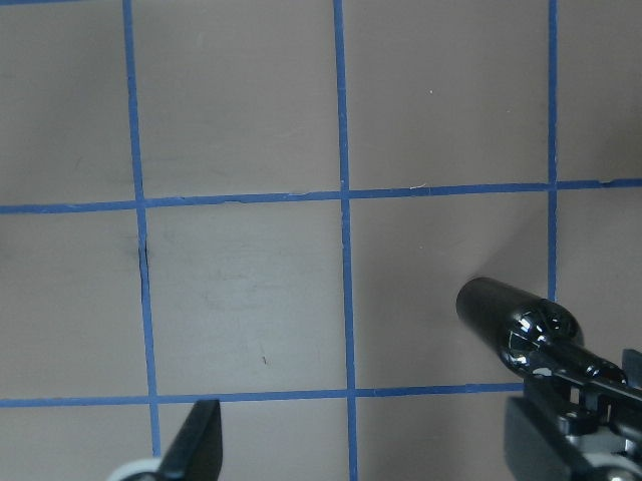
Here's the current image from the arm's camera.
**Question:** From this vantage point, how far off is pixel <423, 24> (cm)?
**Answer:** 53

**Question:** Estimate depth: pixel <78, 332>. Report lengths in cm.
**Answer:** 56

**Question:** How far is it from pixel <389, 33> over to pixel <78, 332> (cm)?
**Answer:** 51

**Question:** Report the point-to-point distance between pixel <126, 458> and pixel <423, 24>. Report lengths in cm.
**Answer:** 63

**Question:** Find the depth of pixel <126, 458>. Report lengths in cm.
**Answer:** 57

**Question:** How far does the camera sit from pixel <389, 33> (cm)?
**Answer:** 53

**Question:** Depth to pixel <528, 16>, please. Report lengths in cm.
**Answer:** 52

